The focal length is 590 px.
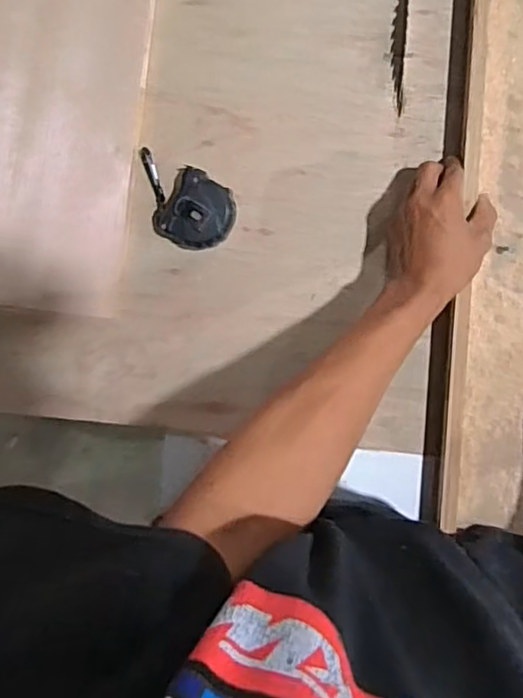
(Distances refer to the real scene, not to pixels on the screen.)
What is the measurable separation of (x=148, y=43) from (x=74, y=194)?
17.6 centimetres

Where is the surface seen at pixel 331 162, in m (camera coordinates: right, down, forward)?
(0.073, -0.197, 0.582)

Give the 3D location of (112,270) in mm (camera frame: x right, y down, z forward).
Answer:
(-154, -89, 614)

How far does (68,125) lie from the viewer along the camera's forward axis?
58.6 cm

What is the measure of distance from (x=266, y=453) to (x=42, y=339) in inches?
13.23

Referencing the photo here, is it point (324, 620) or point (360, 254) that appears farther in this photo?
point (360, 254)

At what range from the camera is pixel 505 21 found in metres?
0.518

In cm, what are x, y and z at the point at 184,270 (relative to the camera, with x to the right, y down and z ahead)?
(-7.9, -8.9, 61.4)

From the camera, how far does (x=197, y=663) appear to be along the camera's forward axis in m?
0.259

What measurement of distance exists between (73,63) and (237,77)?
0.169 metres

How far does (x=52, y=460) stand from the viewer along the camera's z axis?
1579 millimetres

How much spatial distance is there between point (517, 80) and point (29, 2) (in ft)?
1.637

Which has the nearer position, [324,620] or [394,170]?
[324,620]

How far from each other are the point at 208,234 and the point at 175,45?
8.04 inches

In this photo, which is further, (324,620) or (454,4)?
(454,4)

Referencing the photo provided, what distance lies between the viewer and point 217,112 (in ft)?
1.903

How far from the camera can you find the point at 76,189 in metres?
0.601

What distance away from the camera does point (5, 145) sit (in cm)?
60.0

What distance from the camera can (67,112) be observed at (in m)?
0.583

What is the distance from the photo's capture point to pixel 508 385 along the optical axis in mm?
584

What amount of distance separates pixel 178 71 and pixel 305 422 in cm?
38.4
